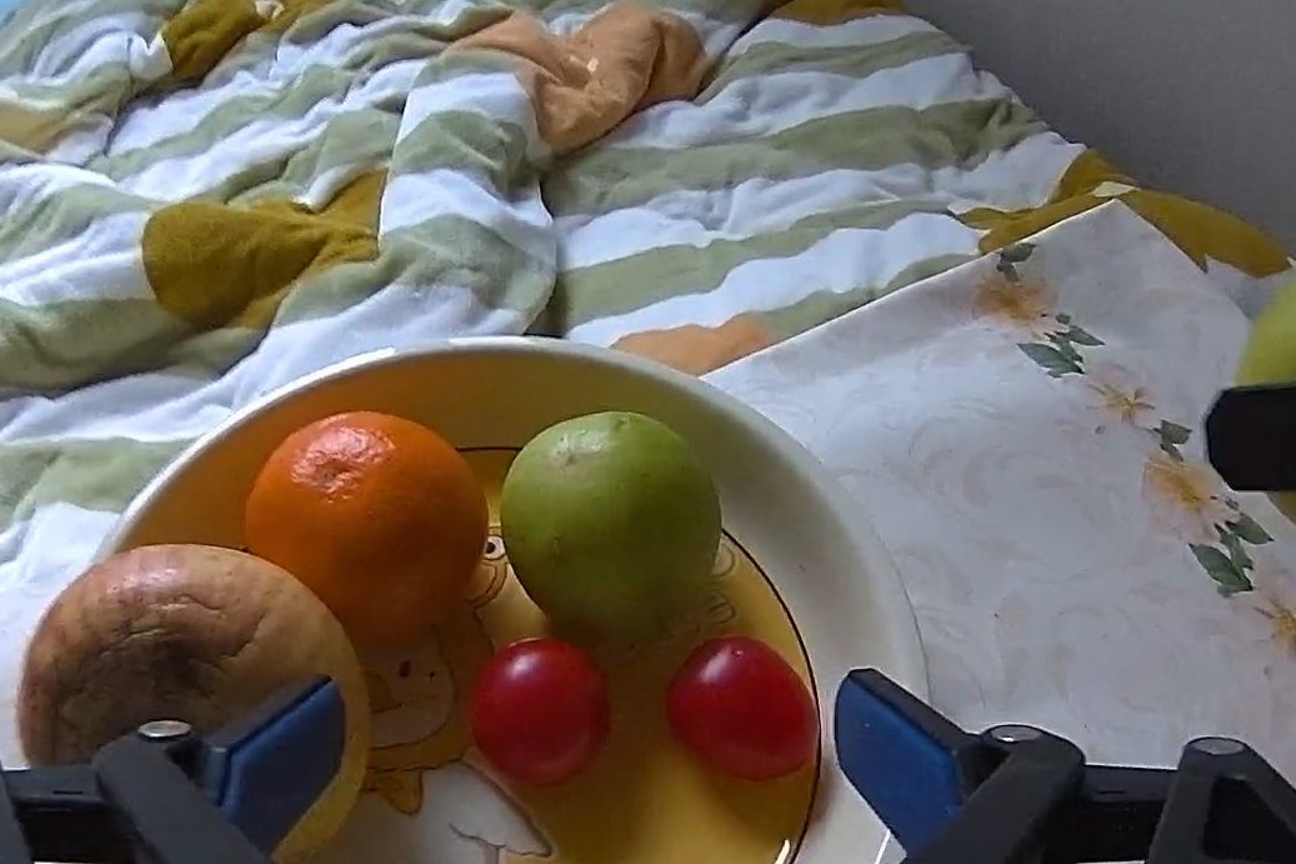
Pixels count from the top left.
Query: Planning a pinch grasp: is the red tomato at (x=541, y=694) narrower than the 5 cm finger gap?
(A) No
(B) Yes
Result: (B) Yes
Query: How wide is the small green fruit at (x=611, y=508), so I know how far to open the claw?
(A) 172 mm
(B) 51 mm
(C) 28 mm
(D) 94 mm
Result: (B) 51 mm
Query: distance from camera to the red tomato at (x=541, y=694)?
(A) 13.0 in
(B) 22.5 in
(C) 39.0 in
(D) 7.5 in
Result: (D) 7.5 in
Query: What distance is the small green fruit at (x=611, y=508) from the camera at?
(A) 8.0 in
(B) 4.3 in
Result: (A) 8.0 in
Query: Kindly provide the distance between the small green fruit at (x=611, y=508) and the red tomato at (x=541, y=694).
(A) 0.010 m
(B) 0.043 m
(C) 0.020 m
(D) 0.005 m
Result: (B) 0.043 m
